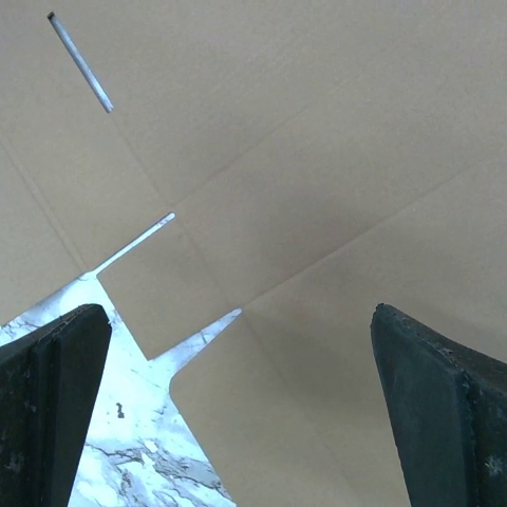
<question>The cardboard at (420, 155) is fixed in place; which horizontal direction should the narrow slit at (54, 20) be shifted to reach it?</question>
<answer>right</answer>
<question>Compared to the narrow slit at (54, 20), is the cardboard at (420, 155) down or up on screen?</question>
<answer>down</answer>
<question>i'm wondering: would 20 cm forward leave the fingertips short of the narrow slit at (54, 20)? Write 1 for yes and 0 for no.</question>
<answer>0</answer>
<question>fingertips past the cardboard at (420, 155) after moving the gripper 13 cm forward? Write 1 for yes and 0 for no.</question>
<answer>1</answer>
